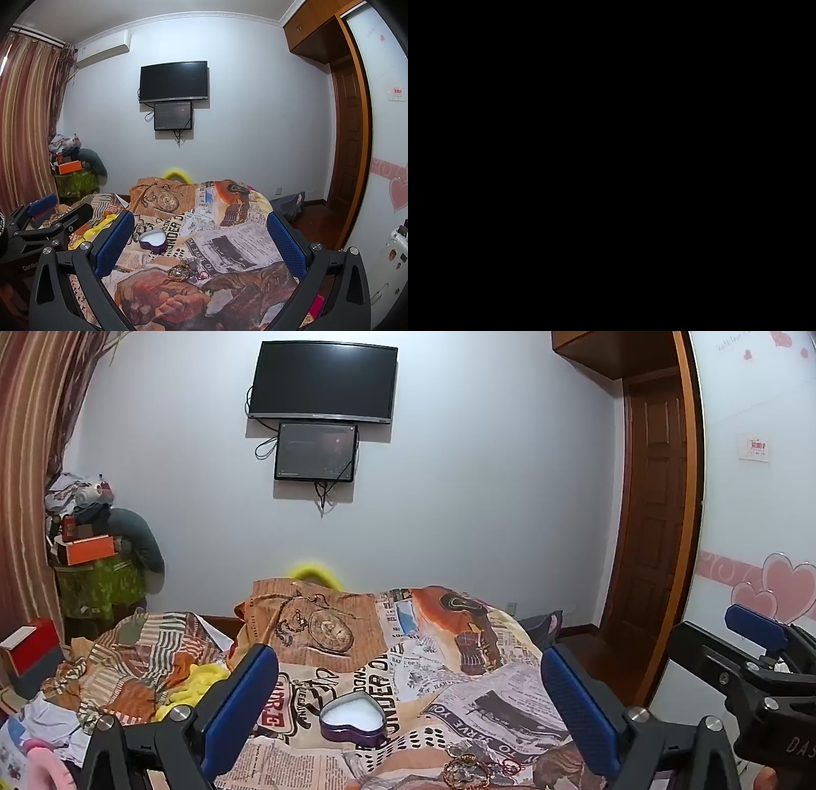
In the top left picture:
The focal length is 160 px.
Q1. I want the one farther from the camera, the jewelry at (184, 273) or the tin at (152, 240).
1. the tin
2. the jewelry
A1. 1.

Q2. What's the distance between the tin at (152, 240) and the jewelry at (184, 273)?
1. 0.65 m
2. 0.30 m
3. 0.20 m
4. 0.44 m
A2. 3.

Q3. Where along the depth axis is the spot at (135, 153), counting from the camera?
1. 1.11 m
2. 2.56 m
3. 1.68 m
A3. 3.

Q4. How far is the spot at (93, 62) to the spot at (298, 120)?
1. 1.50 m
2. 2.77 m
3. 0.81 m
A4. 2.

